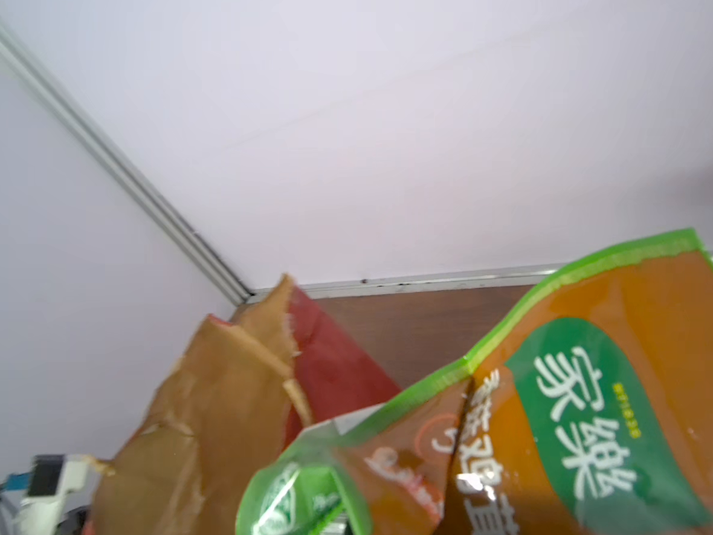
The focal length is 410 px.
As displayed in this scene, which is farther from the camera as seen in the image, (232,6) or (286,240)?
(286,240)

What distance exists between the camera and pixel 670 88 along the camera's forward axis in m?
0.37

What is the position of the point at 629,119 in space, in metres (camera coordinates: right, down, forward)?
(0.270, -0.136, 0.398)

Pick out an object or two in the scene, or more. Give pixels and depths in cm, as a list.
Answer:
- packet [654,416]: 8.2 cm

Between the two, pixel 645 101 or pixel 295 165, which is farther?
pixel 295 165

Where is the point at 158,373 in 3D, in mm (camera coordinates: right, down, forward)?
(-385, 195, 798)

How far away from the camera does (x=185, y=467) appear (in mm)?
342

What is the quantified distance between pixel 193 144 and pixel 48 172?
23.7 centimetres

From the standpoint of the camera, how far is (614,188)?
1.475 feet

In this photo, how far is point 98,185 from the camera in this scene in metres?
0.71

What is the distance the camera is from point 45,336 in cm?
65.5

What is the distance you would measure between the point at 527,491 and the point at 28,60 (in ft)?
2.71

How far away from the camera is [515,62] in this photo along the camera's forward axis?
398 millimetres

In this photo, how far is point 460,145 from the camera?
480 mm

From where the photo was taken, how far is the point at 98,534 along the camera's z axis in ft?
0.94

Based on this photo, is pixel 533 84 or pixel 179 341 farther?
pixel 179 341

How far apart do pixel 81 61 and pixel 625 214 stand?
759 mm

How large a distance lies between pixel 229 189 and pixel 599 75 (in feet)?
1.77
